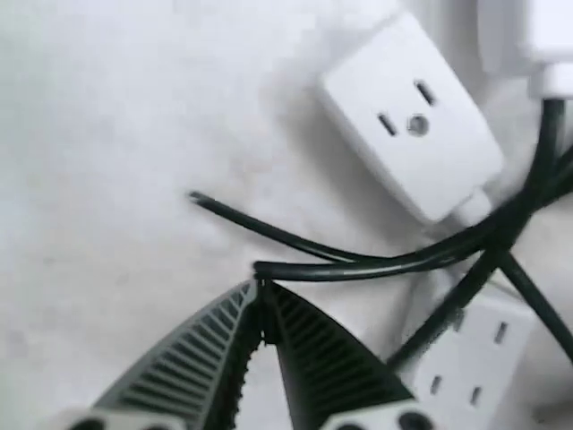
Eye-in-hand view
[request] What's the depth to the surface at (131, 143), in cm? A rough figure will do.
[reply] 13 centimetres
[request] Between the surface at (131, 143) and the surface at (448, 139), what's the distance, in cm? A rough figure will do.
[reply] 10 centimetres
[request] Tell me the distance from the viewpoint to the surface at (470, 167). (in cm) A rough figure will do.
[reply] 11 centimetres
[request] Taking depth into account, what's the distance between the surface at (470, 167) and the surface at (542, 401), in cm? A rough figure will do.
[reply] 9 centimetres
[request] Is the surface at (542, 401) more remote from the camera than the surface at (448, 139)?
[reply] yes
